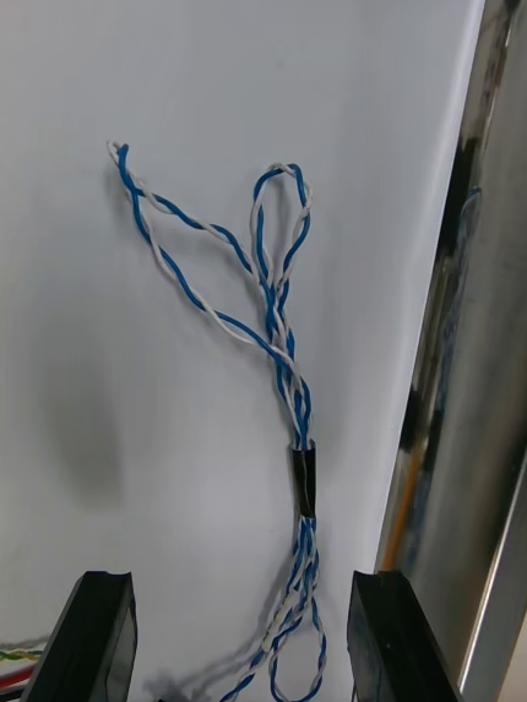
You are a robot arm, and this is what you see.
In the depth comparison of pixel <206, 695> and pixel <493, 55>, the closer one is pixel <493, 55>.
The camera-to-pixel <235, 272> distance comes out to 0.105 m.
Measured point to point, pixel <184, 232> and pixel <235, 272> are 0.014 m apart.
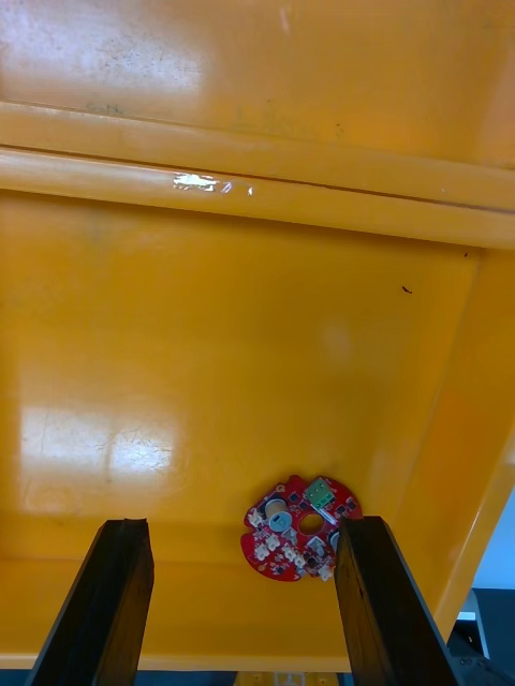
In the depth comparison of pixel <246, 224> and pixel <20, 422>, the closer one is pixel <246, 224>.
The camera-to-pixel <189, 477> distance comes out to 0.293 m.
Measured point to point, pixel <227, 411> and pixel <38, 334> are 0.125 m apart.
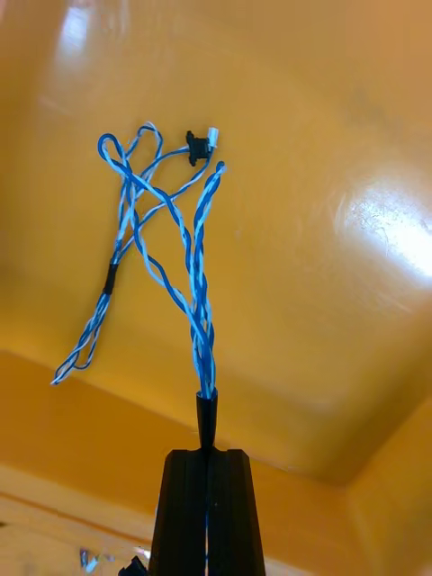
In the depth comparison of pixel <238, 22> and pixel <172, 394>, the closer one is pixel <238, 22>.
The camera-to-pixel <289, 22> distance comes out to 0.154 m.
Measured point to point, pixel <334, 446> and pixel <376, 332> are 0.088 m apart.
